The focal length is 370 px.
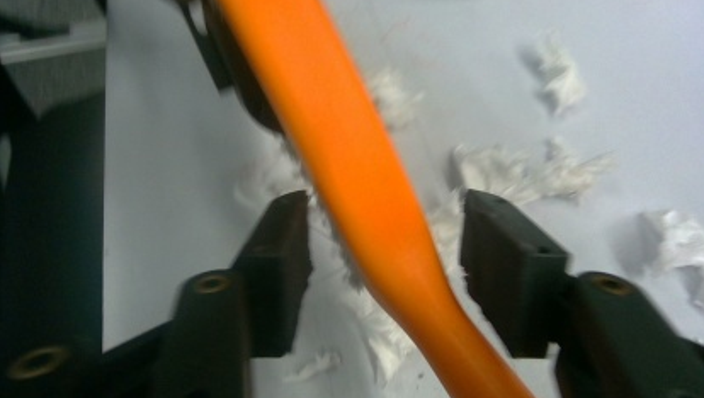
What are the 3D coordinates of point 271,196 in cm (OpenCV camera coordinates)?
(-4.8, -0.2, 22.1)

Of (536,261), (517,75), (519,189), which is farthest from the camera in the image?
(517,75)

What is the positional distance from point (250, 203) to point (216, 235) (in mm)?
26

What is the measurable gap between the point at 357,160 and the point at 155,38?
264mm

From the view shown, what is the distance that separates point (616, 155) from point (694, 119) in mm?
69

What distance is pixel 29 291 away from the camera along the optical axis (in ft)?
0.805

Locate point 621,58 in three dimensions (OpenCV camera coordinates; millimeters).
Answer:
(201, -105, 273)

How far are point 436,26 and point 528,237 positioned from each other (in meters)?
0.251

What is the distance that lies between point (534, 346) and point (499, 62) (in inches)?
9.60

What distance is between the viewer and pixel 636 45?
0.914 ft

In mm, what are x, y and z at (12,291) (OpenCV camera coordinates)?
(-228, 62, 248)

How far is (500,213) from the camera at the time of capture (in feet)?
0.284

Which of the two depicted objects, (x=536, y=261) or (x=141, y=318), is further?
(x=141, y=318)

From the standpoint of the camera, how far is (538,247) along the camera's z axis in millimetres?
71

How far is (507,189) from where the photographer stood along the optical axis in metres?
0.211

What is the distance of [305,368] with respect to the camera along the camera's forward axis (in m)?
0.184

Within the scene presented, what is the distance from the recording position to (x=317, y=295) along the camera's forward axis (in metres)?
0.199

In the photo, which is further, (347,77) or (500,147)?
(500,147)

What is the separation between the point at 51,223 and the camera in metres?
0.254

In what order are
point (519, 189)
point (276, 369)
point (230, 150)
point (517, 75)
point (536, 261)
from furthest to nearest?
point (517, 75)
point (230, 150)
point (519, 189)
point (276, 369)
point (536, 261)

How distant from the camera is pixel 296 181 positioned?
0.226 metres

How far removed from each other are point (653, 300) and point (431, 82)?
18.6 centimetres

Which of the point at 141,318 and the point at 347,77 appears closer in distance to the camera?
the point at 347,77
